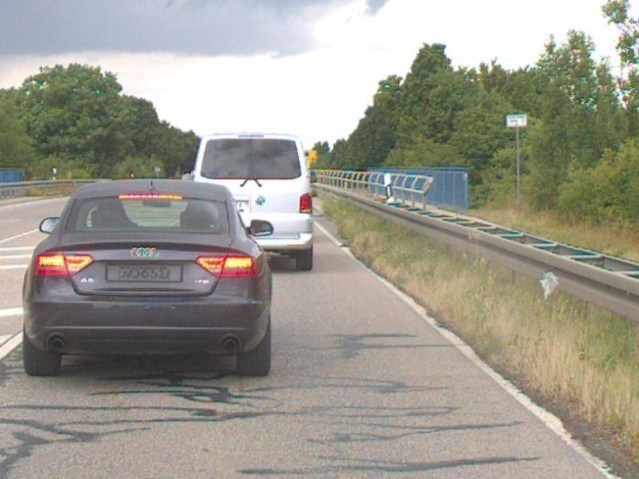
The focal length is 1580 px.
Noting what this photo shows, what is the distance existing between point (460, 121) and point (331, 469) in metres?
71.1

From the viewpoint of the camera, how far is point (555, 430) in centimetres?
933

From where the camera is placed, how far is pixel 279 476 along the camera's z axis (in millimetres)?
7911

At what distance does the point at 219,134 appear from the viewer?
75.0ft

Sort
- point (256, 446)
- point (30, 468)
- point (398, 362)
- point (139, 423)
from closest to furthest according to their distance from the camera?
point (30, 468)
point (256, 446)
point (139, 423)
point (398, 362)

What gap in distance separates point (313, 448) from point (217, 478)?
1.02 m

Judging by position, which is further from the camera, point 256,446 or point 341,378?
point 341,378

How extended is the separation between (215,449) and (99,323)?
2.37 meters

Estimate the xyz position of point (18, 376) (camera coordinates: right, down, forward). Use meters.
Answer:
(-2.19, 0.95, 11.53)

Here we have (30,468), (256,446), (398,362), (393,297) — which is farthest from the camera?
(393,297)

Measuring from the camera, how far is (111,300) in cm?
1071

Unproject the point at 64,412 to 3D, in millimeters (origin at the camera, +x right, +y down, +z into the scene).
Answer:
(-1629, 1048, 10103)

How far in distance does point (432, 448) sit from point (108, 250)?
3105 millimetres

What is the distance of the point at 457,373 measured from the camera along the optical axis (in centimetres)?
1191

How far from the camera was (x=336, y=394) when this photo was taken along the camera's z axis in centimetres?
1085

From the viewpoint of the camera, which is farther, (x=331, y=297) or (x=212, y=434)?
(x=331, y=297)

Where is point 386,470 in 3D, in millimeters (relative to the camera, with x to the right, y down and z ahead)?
(339, 1114, 8078)

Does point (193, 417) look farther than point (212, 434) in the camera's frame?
Yes

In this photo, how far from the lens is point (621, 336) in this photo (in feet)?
37.8

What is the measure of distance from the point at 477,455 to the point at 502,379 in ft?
10.0

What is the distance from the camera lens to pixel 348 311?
16.7 meters

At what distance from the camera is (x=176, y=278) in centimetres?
1097

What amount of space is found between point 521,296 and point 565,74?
26.5 metres
